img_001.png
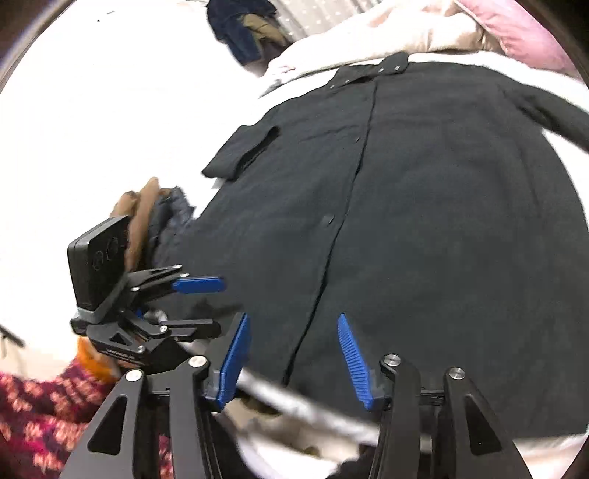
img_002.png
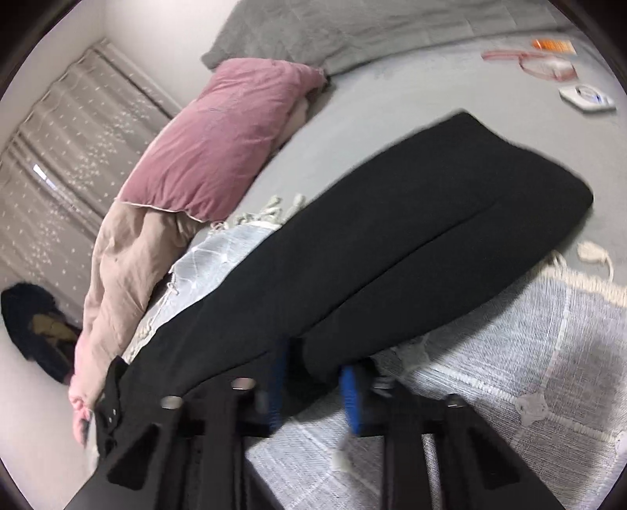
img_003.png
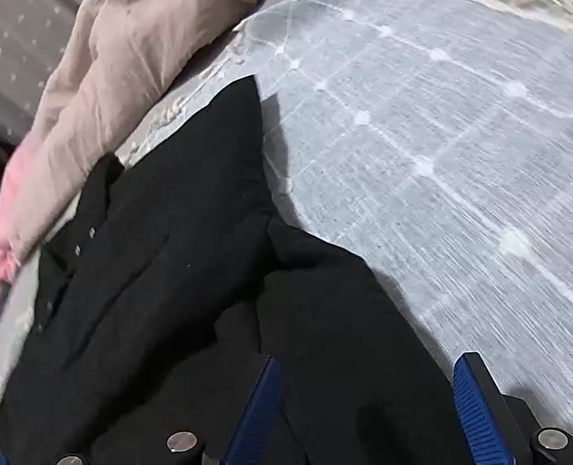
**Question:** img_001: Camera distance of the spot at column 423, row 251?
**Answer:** 17.2 cm

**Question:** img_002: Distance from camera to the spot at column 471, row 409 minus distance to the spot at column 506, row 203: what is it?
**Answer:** -4.2 cm

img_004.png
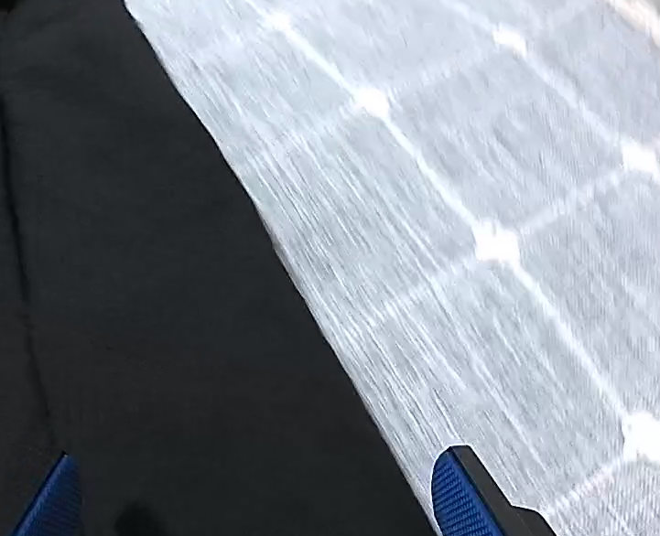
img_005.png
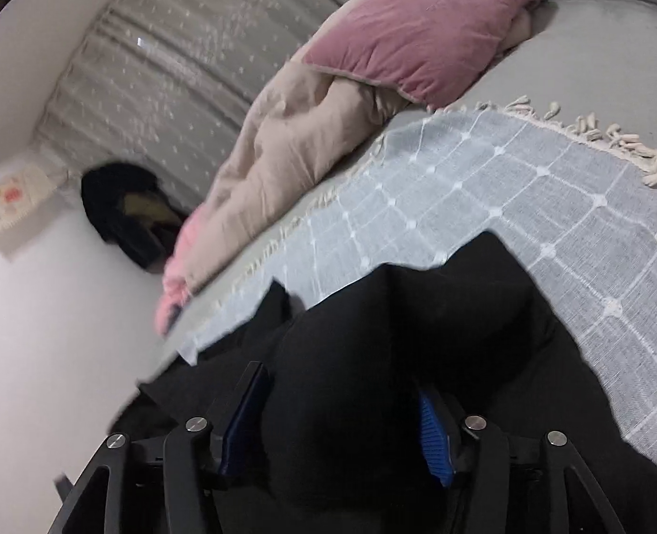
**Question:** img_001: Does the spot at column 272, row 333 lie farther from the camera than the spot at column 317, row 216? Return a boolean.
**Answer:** False

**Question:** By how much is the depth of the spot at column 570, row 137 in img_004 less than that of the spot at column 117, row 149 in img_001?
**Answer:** 70.0 cm

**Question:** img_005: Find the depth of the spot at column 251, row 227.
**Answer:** 77.4 cm

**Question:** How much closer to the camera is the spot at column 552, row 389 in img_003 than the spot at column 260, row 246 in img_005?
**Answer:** 59.6 cm

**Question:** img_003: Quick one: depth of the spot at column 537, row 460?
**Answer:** 5.9 cm

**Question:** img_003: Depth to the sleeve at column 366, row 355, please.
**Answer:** 15.3 cm

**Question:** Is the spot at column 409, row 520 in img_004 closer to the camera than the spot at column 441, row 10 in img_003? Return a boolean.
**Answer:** True

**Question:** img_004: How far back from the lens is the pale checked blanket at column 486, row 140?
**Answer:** 18.9 cm

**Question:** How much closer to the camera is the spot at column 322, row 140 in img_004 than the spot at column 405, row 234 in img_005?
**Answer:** 12.3 cm

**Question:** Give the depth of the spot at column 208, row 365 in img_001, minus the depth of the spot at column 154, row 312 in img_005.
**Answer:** -178.5 cm

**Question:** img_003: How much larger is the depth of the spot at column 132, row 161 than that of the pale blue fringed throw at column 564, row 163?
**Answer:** 40.8 cm

